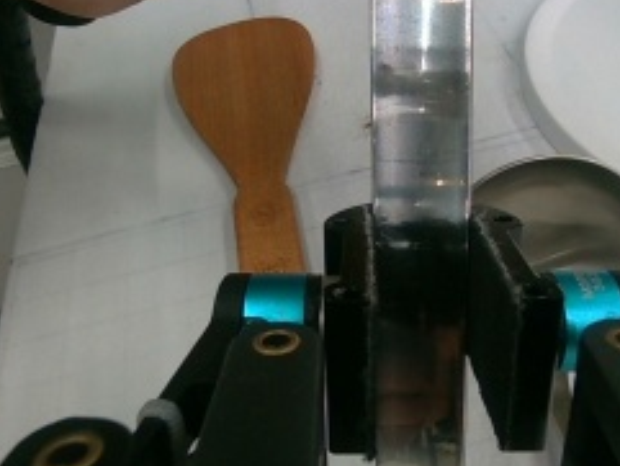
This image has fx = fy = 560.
Input: Distance from camera to point (x=315, y=189): does it exceed 17 centimetres?
Output: Yep
Input: What distance separates point (x=163, y=140) from the camera?
Output: It's 28.1 centimetres away.
Input: Tell me whether point (x=266, y=178) is closer to the camera than point (x=266, y=299).
Output: Nope
Input: the depth at point (x=181, y=323)?
Output: Approximately 21.4 centimetres.
Input: How far into the scene is point (x=559, y=202), counting from the camera?
Output: Somewhere near 15.8 centimetres.
Input: How much distance separates the camera from point (x=335, y=191)?
Output: 24.1 centimetres from the camera.
